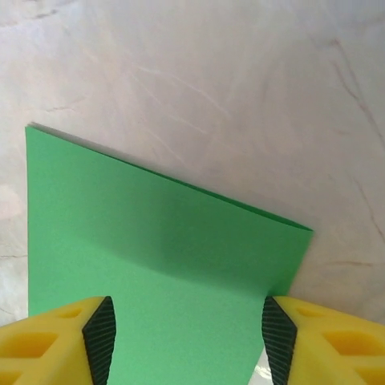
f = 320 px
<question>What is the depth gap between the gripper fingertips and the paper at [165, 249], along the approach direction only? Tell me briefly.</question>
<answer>Around 0.015 m to go.</answer>
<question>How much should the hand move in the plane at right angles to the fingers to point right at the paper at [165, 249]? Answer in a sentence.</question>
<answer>Move 0.008 m left and 0.011 m up to align with the paper at [165, 249].</answer>
